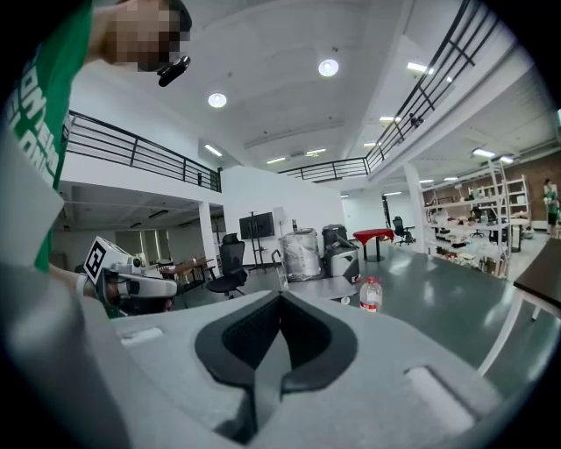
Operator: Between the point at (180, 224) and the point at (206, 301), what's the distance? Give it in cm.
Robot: Around 656.2 cm, point to point.
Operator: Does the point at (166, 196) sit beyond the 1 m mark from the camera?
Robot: yes
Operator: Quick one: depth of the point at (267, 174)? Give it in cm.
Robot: Maybe 412.9 cm.
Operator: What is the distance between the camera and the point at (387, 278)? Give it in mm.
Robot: That's 1949 mm.
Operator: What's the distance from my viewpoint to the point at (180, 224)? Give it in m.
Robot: 6.655 m or so.
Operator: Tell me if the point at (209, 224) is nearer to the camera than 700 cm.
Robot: yes
